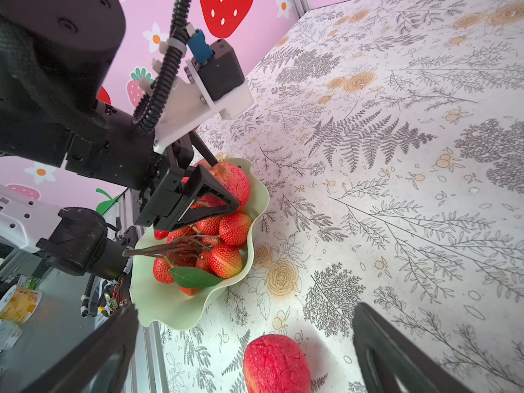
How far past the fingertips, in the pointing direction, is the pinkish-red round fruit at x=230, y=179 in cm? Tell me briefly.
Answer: Around 16 cm forward.
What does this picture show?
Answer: A black robot arm with a gripper reaches over a pale green bowl of red fruit on a table covered with a plant-patterned cloth, with another red fruit lying in the foreground.
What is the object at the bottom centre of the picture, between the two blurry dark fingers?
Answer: It is a bumpy, pinkish-red round fruit that looks like a lychee.
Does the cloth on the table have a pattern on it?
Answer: Yes, the cloth has a pattern on it.
